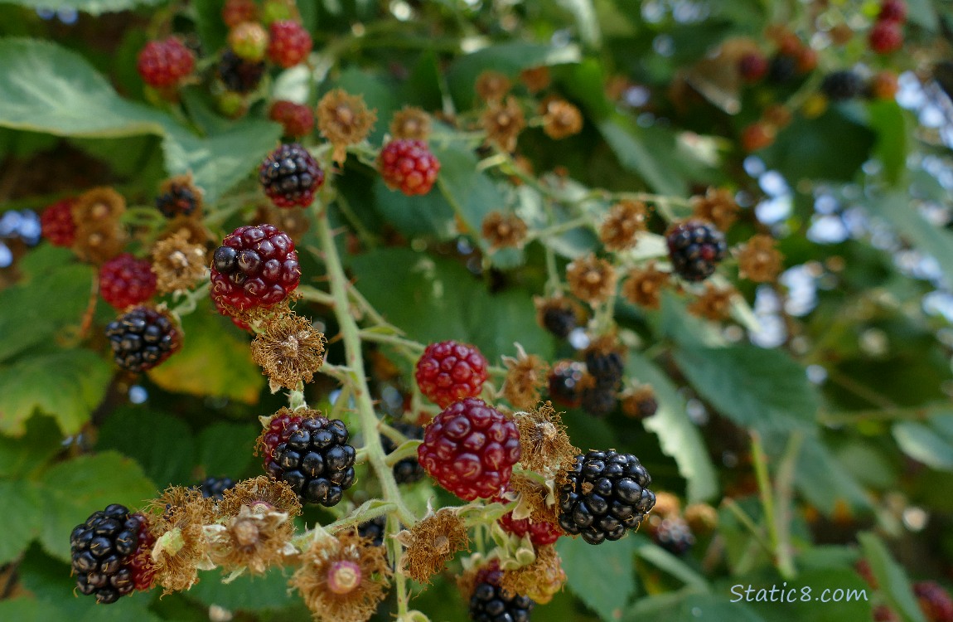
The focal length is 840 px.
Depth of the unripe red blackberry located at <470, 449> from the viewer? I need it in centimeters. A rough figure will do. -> 15
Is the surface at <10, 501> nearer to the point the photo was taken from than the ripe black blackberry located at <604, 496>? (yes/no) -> no
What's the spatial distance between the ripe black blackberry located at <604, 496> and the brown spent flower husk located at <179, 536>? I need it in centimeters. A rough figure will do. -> 8
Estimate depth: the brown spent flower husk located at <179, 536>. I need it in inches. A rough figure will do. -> 6
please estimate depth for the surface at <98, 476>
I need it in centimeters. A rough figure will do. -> 22
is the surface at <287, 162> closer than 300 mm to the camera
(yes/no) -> yes
